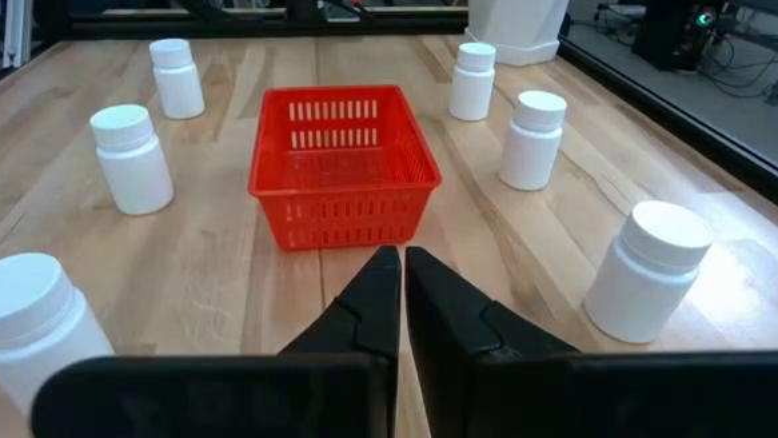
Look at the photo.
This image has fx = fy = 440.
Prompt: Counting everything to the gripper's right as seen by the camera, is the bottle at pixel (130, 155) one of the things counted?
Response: no

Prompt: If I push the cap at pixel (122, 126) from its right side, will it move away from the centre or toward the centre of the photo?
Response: away from the centre

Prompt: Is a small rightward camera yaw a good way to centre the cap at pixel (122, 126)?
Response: no

